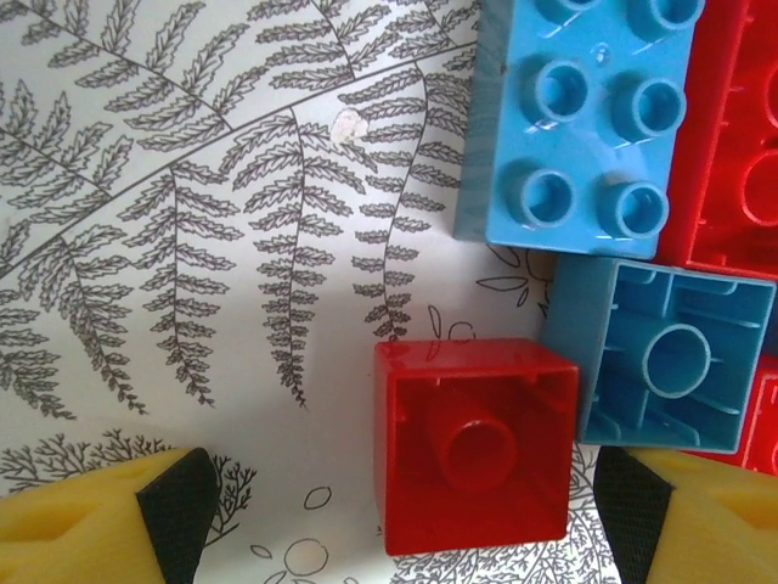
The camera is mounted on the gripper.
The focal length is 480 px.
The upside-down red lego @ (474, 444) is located 1.6 centimeters from the end effector's fingertips.
